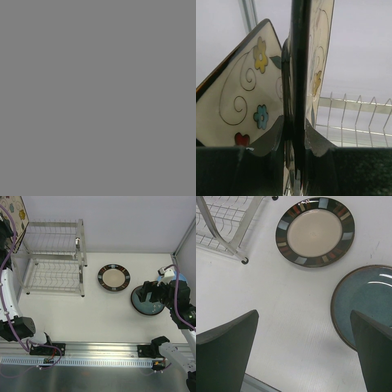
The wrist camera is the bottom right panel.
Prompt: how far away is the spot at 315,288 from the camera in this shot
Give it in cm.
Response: Around 44.7 centimetres

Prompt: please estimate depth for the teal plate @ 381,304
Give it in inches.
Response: Around 14.6 inches

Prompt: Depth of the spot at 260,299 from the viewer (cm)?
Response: Around 48.7 centimetres

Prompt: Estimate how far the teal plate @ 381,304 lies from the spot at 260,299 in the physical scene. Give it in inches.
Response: Around 13.1 inches

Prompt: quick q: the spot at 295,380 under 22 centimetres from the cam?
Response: No

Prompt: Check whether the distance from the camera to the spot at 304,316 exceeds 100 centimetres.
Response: No

